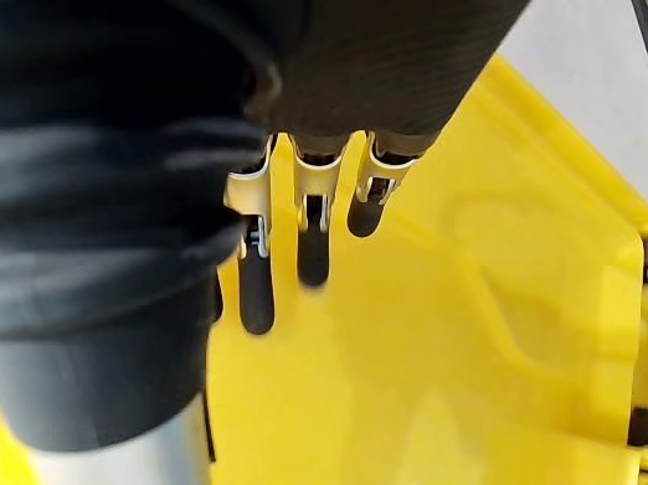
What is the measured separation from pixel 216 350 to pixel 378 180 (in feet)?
0.33

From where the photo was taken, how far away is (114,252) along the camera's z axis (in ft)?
0.15

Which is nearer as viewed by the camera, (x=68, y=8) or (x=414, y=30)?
(x=68, y=8)

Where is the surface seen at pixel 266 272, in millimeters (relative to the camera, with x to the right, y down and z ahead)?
(-23, 12, 145)

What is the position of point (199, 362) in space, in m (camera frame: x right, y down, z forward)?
(-0.021, 0.020, 0.059)

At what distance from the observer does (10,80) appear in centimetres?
3.4

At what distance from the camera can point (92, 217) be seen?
42 mm

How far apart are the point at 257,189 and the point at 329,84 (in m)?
0.06

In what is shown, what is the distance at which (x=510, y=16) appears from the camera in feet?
0.22

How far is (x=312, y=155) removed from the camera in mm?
121

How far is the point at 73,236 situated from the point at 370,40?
0.05 m

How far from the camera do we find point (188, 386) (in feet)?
0.19

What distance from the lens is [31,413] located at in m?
0.05

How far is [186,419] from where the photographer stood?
2.30 inches

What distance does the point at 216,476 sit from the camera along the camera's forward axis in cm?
14.9

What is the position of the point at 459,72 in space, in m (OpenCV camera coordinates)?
(0.025, -0.031, 0.074)

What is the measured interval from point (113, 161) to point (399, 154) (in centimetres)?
8.8

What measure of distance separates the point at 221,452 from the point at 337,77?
0.15 m

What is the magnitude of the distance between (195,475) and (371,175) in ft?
0.34

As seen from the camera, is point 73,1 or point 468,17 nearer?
point 73,1
